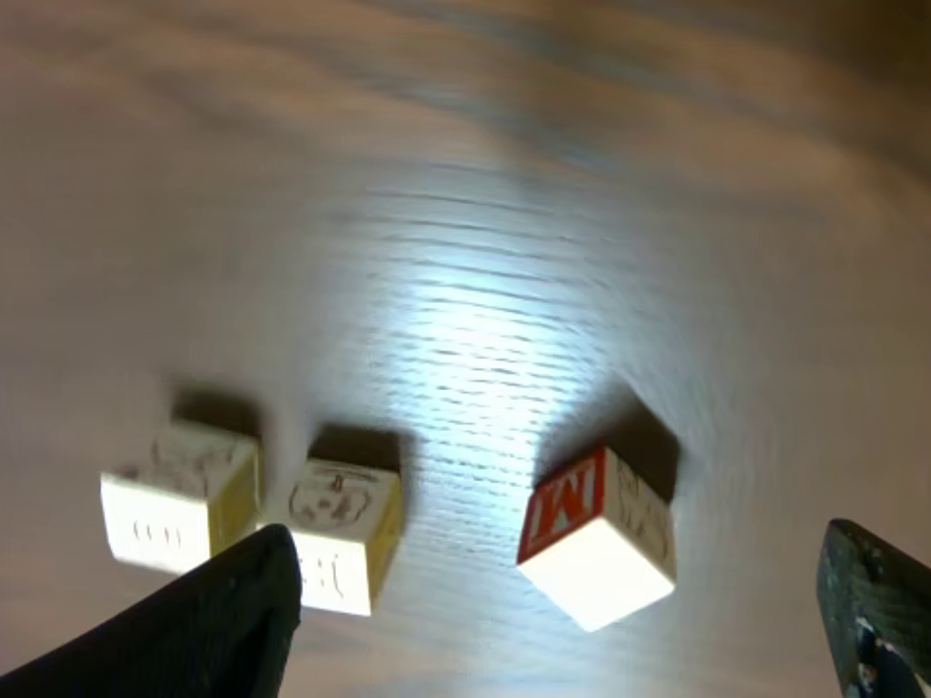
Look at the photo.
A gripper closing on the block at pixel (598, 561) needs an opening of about 1.7 inches.
